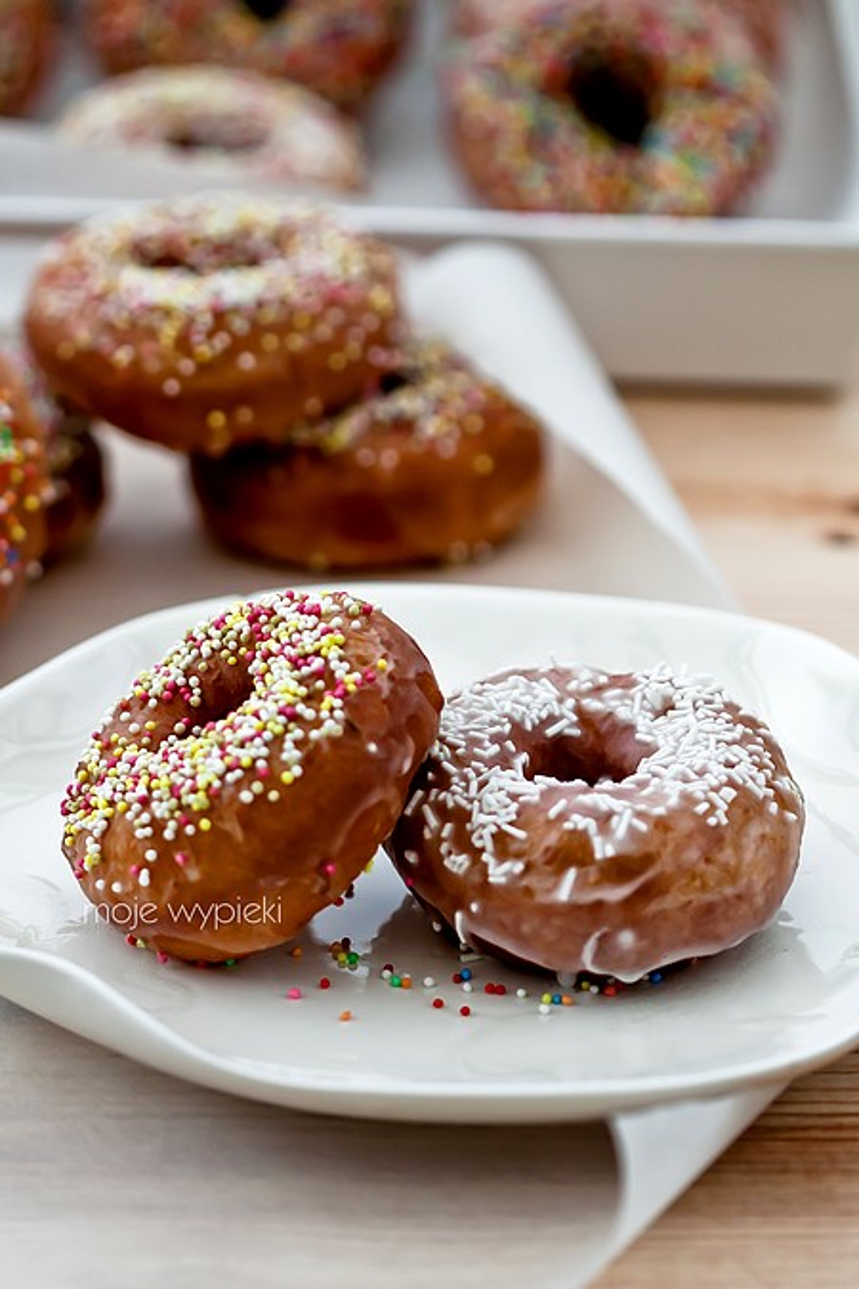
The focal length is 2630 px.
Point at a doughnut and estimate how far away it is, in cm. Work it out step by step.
Location: (602, 822)
Opposite edges: (403, 818), (800, 822)
Size in the image = sqrt((800 - 403)^2 + (822 - 818)^2) = 397 px
True size: about 8.3 cm
Depth = focal length * true size / size in the image = 2630 * 8.3 / 397 = 55.0 cm
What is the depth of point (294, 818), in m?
0.540
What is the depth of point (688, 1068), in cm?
51.5
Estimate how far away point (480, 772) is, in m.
0.561
